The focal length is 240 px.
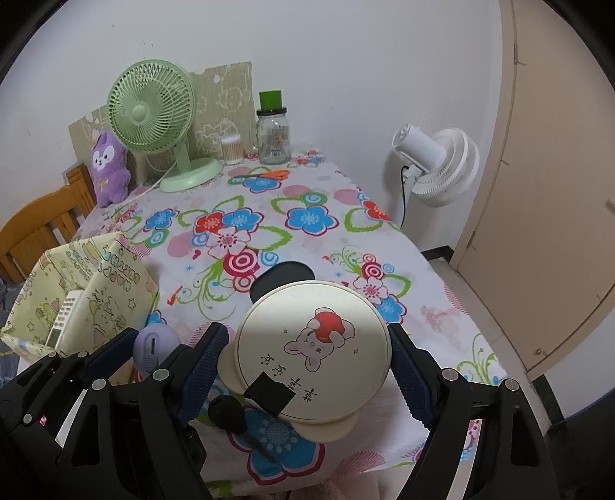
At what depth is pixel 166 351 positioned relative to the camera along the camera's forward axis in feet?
0.40

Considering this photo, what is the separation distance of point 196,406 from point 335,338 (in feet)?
0.22

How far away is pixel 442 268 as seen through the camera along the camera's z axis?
49.41 inches

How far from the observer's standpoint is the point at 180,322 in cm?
22.9

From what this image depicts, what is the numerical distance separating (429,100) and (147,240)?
3.091 ft

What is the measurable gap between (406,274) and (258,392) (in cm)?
23.8

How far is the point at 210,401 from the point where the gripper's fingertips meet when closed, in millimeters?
127

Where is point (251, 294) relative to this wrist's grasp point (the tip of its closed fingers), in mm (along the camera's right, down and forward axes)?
(-56, -5, 109)

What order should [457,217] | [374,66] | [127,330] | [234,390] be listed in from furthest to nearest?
[457,217], [374,66], [127,330], [234,390]

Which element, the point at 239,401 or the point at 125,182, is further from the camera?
the point at 125,182

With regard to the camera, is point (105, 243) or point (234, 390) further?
point (105, 243)

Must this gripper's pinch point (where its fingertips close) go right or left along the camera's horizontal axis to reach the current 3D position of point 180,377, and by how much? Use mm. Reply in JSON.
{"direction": "left", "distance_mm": 46}

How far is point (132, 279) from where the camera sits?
0.671 feet

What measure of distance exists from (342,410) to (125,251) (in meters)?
0.25

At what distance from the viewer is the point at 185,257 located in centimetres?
30.5

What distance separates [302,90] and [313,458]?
2.477ft

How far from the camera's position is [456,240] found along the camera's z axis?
118.1 centimetres

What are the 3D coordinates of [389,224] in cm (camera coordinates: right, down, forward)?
(13.0, -6.0, 34.9)

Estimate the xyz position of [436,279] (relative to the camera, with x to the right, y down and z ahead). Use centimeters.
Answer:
(16.4, 2.1, 26.3)

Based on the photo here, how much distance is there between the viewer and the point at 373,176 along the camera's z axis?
2.616 feet

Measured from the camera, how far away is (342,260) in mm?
294

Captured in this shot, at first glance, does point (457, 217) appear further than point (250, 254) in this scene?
Yes

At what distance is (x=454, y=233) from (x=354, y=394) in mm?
1379

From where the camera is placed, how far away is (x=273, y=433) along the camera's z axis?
0.15m

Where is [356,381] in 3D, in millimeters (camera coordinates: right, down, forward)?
(21, 50, 90)

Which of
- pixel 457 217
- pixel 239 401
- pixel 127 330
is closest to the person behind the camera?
pixel 127 330

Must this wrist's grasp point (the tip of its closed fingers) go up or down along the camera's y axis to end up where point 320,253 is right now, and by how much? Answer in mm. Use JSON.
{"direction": "up", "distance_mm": 49}
